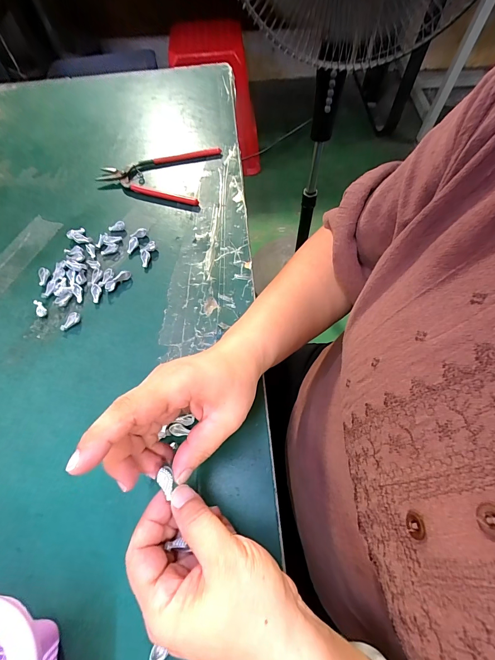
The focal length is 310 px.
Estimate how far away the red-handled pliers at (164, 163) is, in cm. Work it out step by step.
Edges: (96, 180), (221, 157)
Physical size parallel to the image plane: about 18.0 cm
Apparent size = sqrt((221 - 96)^2 + (180 - 157)^2) = 127 px
Distance from the camera = focal length * physical size / apparent size = 310 * 18.0 / 127 = 43.9 cm
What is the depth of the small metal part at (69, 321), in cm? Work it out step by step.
Edges: (78, 312), (64, 331)
Physical size parallel to the image plane: about 2.5 cm
Apparent size = sqrt((78 - 64)^2 + (331 - 312)^2) = 24 px
Distance from the camera = focal length * physical size / apparent size = 310 * 2.5 / 24 = 32.3 cm
